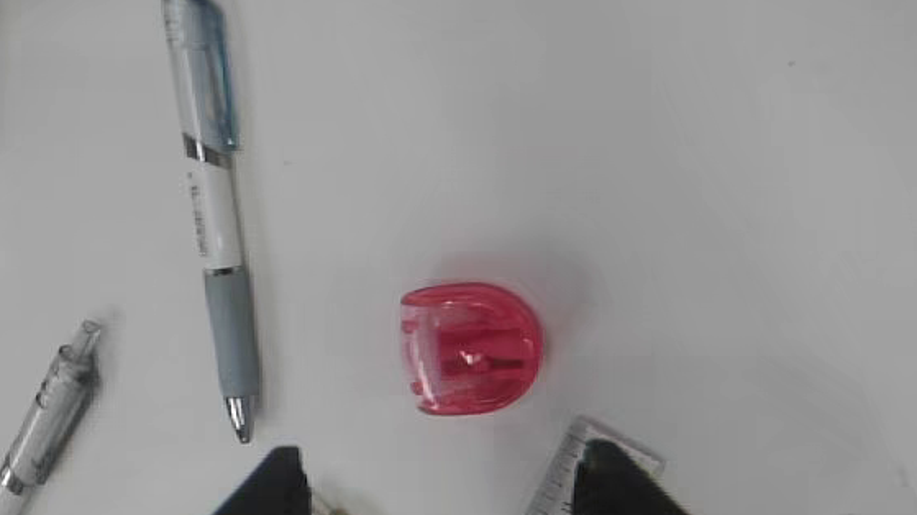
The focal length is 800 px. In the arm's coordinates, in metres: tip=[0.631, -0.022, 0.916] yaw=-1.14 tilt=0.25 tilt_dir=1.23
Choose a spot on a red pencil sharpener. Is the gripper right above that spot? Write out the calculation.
Red pencil sharpener: pixel (471, 337)
Where the gripper would land: (499, 295)
Gap right in the picture ≈ -0.008 m
Gap up in the picture ≈ -0.012 m
Picture right, in the arm's axes = (cos(yaw), sin(yaw)) = (cos(-1.14), sin(-1.14)) = (0.418, -0.909)
Picture up, in the arm's axes = (-sin(yaw), cos(yaw)) = (0.909, 0.418)
Move = gap right * picture right + gap up * picture up = -0.008 * (0.418, -0.909) + (-0.012) * (0.909, 0.418) = (-0.014, 0.002) m
New position = tip + move = (0.631, -0.022) + (-0.014, 0.002) = (0.617, -0.020) m
Distance to move = sqrt((-0.014)^2 + 0.002^2) = 0.014 m
Lined up (within 0.02 m)? 0.014 < 0.02, so yes
